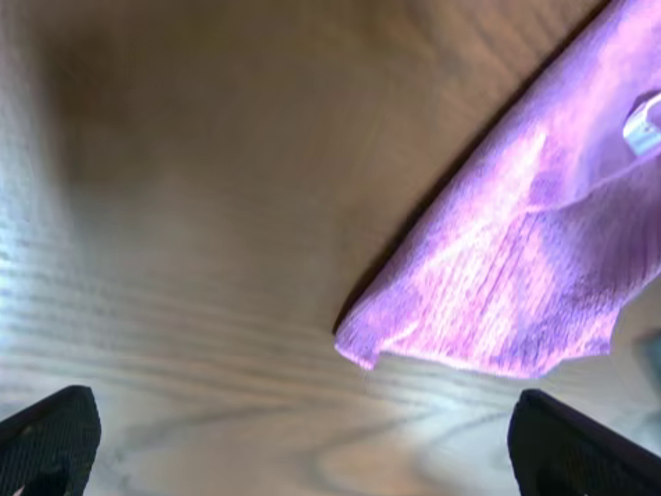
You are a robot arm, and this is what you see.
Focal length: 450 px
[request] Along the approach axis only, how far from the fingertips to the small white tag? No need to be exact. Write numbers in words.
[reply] nine inches
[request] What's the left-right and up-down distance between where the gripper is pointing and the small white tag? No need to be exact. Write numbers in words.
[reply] nine inches right, zero inches up
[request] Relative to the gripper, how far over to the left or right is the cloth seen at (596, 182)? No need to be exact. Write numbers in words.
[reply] seven inches right
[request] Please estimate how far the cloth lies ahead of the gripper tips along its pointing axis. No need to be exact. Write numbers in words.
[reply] eight inches
